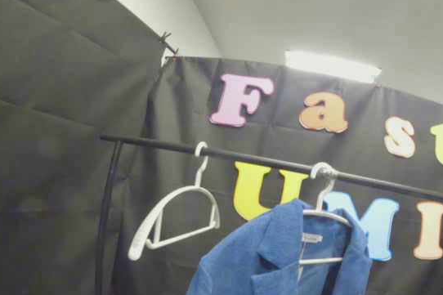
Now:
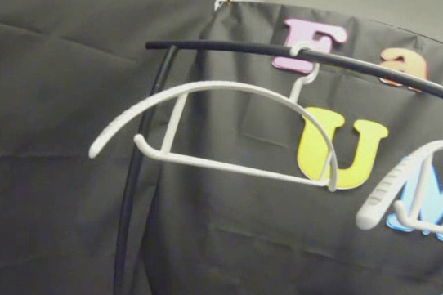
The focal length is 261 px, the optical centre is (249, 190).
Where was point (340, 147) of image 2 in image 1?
[268, 190]
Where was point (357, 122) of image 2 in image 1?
[282, 169]
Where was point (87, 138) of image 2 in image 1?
[61, 196]
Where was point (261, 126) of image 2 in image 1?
[203, 179]
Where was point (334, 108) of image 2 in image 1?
[263, 155]
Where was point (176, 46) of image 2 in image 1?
[121, 141]
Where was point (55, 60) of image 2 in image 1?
[30, 129]
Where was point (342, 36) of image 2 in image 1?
[270, 88]
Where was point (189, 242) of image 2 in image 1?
[151, 276]
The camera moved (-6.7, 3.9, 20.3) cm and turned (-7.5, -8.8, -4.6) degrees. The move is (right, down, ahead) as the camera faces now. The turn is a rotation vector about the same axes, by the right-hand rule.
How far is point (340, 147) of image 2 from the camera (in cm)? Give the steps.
In image 1: (268, 190)
Lens distortion: too large to triangulate
Estimated depth: about 88.4 cm
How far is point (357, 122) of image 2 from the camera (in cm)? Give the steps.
In image 1: (282, 169)
Lens distortion: too large to triangulate
Estimated depth: about 84.7 cm
